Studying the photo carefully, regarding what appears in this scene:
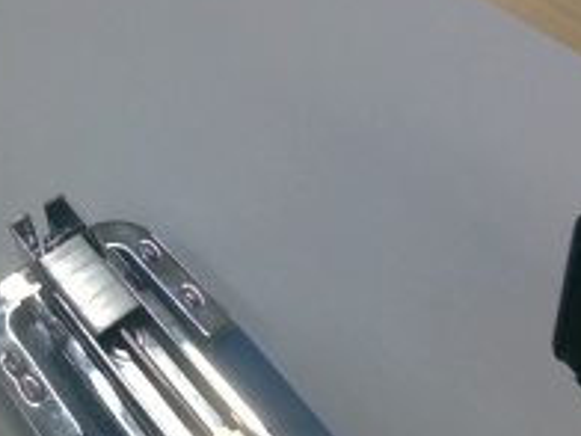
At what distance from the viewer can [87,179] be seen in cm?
19.9

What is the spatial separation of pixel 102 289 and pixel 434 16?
18.5 cm

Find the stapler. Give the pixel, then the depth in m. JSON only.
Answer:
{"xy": [170, 390], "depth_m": 0.133}

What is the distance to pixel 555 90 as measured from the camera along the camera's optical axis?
245mm

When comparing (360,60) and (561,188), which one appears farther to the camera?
(360,60)

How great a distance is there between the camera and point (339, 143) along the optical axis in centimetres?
21.9

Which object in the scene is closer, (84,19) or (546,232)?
(546,232)

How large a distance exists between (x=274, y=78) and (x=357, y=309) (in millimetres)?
94

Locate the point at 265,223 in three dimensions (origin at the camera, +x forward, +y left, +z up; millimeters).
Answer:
(197, 8, -2)

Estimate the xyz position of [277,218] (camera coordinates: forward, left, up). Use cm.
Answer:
(19.9, 0.5, 0.0)

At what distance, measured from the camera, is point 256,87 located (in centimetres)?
23.1

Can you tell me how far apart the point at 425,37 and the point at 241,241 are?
0.394 feet

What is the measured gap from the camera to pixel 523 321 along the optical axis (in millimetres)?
188

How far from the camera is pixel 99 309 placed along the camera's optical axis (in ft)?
0.453

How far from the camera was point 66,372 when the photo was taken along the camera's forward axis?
14.4 centimetres

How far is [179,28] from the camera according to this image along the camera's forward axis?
0.246 metres

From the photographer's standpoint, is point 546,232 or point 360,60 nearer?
point 546,232

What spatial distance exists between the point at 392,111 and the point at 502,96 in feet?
0.135
